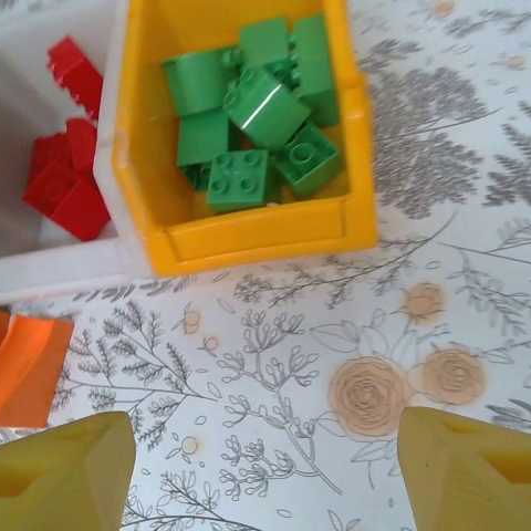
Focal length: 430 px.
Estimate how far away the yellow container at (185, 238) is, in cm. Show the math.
Physical size ≈ 12.4 cm
Edges: (114, 139), (370, 127)
Apparent size = √((370 − 114)² + (139 − 127)²) = 256 px
Distance from the camera = focal length × physical size ÷ apparent size = 430 × 12.4 ÷ 256 = 20.8 cm
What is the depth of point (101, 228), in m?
0.29
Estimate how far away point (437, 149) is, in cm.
25.2
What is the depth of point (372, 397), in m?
0.21
